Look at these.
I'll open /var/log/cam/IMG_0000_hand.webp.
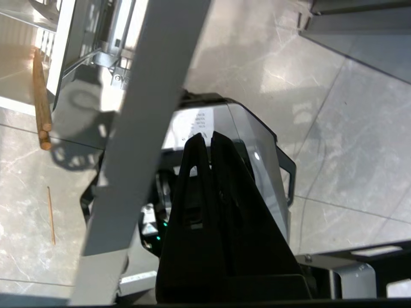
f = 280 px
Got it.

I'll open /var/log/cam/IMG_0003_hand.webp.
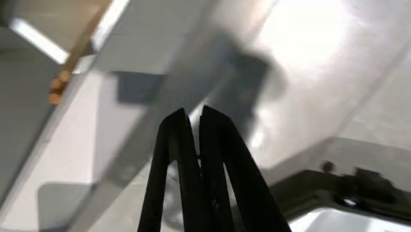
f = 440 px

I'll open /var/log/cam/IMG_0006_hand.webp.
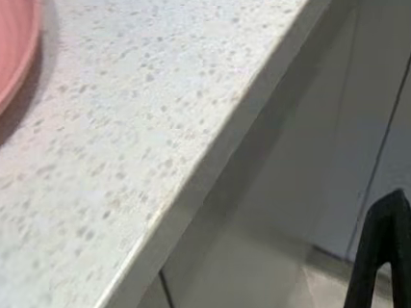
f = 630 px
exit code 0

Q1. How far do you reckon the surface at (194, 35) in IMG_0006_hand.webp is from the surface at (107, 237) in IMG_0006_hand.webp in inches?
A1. 5.4

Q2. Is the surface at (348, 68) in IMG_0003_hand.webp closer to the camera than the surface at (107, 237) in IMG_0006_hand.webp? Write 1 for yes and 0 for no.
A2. 0

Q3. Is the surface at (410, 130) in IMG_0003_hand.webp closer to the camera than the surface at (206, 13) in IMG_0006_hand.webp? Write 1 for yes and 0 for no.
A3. 0

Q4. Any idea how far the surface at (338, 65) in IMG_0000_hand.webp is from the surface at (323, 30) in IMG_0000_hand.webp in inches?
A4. 11.4

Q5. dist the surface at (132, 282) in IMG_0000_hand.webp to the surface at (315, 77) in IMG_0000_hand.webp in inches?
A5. 34.8

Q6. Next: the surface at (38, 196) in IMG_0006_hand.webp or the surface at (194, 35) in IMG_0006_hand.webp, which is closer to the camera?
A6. surface at (38, 196) in IMG_0006_hand.webp

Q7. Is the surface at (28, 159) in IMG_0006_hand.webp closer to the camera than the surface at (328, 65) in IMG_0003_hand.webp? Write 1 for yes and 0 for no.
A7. 1

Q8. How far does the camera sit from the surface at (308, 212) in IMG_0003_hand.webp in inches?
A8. 27.3

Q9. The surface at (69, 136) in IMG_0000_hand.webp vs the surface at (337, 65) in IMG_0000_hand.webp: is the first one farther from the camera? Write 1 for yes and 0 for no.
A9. 0

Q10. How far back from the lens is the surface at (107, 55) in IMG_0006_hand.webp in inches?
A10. 14.8

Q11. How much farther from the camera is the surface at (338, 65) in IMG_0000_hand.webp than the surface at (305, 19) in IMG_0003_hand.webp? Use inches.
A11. 5.9

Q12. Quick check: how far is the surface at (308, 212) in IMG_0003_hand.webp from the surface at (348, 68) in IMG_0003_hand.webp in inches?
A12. 11.9

